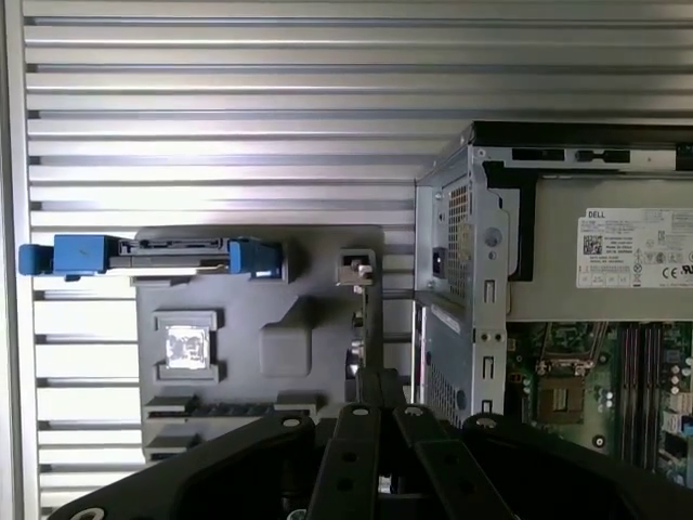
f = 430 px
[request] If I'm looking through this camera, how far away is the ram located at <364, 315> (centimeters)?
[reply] 30.0 centimetres.
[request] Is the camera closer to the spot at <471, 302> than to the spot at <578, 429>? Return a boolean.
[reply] True
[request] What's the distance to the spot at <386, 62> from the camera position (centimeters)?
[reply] 37.2 centimetres.
